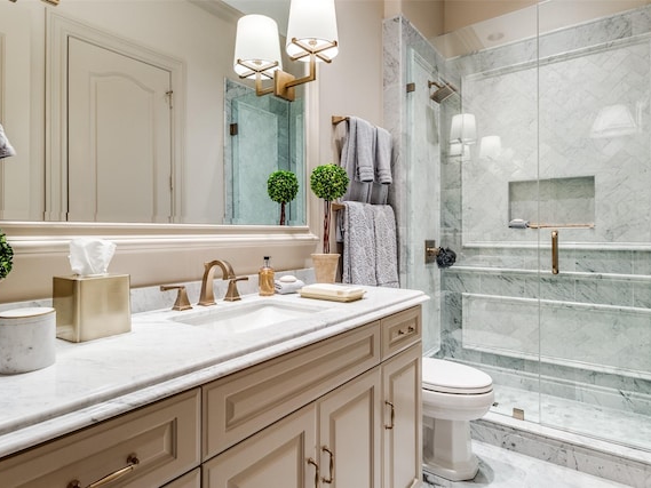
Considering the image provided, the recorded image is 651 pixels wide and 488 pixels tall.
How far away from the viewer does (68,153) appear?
1068mm

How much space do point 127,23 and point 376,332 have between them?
1.19 m

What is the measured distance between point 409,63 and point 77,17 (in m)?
1.93

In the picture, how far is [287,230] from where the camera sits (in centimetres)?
179

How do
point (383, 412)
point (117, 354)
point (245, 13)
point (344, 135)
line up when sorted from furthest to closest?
point (344, 135) > point (245, 13) > point (383, 412) > point (117, 354)

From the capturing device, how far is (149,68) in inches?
49.9

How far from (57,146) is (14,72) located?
186 mm

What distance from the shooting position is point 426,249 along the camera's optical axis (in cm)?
273

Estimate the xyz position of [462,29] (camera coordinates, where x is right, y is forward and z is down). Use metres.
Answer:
(0.92, 2.79, -1.45)

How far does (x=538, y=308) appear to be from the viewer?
2698mm

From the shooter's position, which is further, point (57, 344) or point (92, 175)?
point (92, 175)

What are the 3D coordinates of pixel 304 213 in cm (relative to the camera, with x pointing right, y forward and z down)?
(-9, 188, -14)

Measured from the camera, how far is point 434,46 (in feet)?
9.22

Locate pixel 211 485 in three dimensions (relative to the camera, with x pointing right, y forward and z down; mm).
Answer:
(-207, 741, 436)

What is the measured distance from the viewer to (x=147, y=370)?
68cm

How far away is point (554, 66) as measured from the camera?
2.66 meters

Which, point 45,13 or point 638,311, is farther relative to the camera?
point 638,311

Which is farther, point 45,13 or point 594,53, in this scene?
point 594,53

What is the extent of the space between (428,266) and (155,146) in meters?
1.96

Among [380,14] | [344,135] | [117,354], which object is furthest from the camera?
[380,14]

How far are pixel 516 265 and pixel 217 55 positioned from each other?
2.25 m

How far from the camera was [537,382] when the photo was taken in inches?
104

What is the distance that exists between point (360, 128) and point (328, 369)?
4.50 feet
